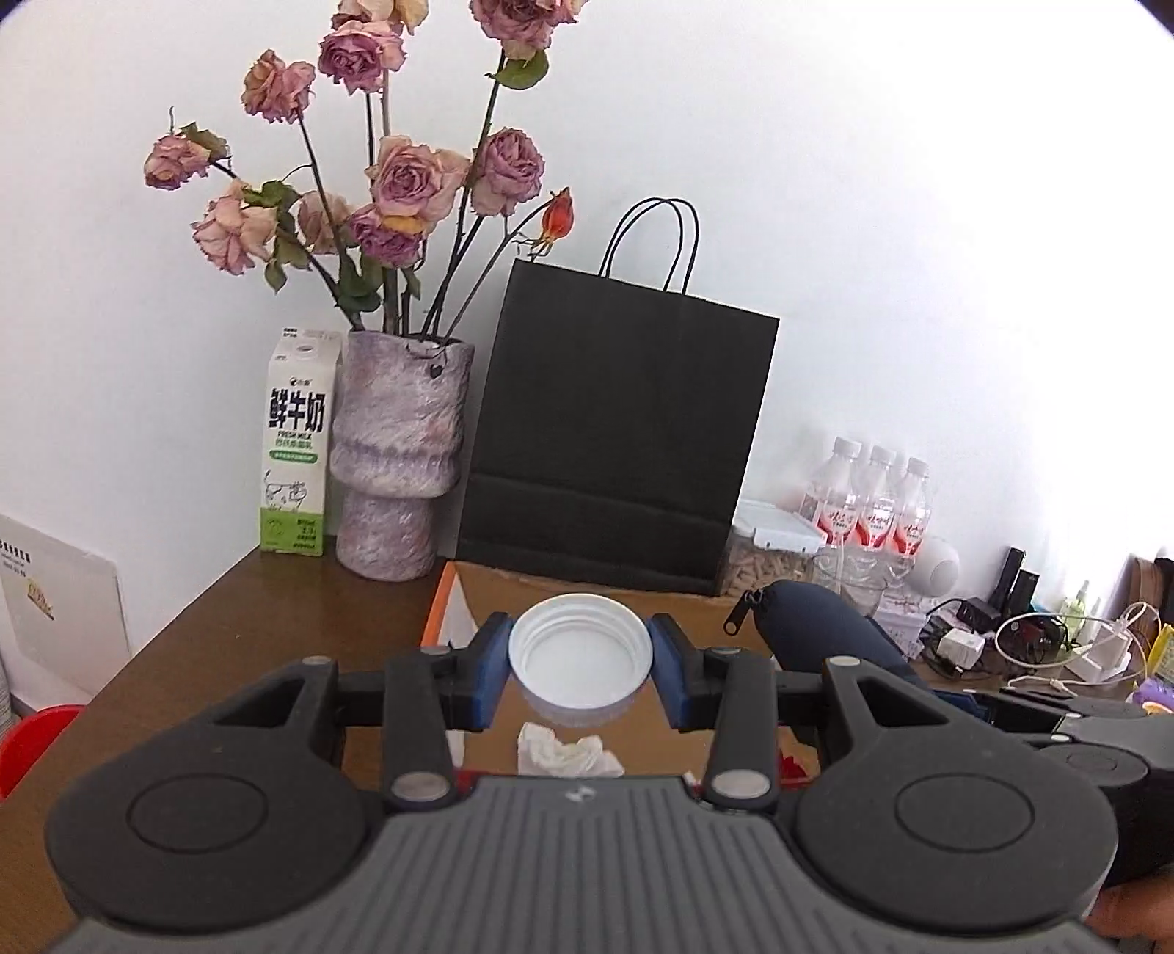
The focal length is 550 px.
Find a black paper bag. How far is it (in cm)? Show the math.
Position in the image: (621, 402)
Edges: (490, 364), (755, 421)
Size in pixels = √((755 − 490)² + (421 − 364)²) = 271 px
Actual size ≈ 24.5 cm
Depth = focal length × actual size / size in pixels = 550 × 24.5 / 271 = 49.7 cm
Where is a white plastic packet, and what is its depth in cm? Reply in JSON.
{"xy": [540, 753], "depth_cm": 31.8}
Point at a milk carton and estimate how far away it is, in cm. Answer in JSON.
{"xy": [299, 395], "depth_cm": 47.5}
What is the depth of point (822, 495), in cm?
58.6
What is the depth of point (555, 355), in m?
0.47
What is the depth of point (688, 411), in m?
0.49
